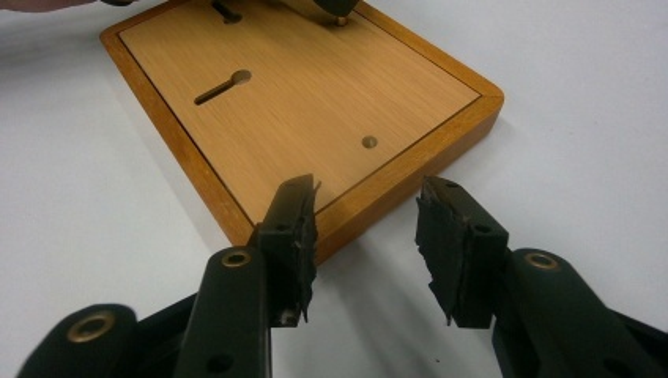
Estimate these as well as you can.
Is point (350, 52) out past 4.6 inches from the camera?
Yep.
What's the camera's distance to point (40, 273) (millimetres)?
About 133 millimetres.
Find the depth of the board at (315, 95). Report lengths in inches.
About 5.7 inches.
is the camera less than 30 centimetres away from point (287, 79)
Yep.
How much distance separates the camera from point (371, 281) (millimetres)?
About 123 millimetres.
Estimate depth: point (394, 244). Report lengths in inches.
About 5.1 inches.
